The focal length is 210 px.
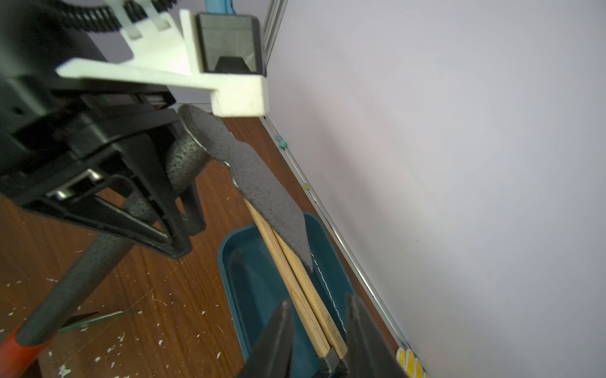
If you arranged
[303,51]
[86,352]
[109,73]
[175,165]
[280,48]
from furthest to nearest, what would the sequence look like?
[280,48], [303,51], [86,352], [175,165], [109,73]

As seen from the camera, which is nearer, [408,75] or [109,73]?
[109,73]

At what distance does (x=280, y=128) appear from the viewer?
0.705m

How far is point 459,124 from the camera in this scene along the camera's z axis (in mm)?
361

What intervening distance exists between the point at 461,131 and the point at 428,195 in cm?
12.4

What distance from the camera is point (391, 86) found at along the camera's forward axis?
1.388 ft

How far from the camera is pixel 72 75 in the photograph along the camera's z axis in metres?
0.094

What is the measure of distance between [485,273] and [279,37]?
0.719 m

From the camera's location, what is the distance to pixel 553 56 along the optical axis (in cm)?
27.4

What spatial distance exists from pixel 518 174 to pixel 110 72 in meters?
0.468

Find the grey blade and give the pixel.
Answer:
(263, 183)

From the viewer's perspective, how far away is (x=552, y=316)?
33.6cm

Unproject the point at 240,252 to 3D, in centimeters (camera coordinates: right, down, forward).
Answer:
(-16.2, 12.7, 46.9)

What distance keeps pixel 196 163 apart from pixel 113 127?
40 millimetres

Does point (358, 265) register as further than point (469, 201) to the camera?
Yes

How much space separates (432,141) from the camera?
397mm

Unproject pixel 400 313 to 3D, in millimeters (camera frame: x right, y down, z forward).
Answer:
(220, 292, 542)

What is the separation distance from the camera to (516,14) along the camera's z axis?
0.287m
